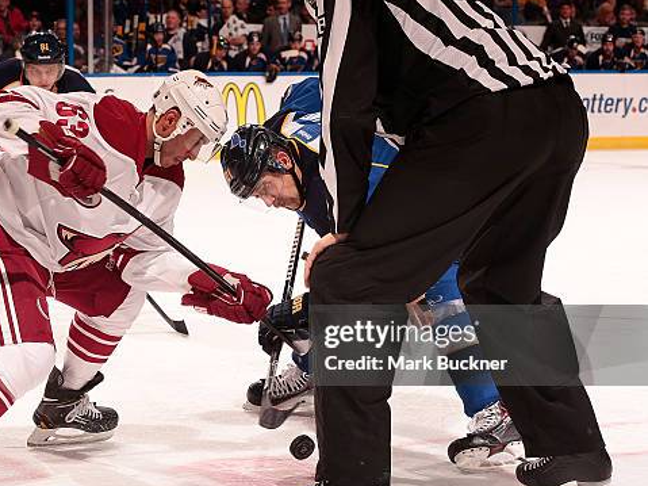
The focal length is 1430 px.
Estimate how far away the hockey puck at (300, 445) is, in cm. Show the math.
Endpoints: (302, 434), (302, 460)
Physical span ≈ 6.2 cm
Span in the image = 460 − 434 = 26 px
Depth = focal length × physical span / span in the image = 1430 × 6.2 / 26 = 341.0 cm
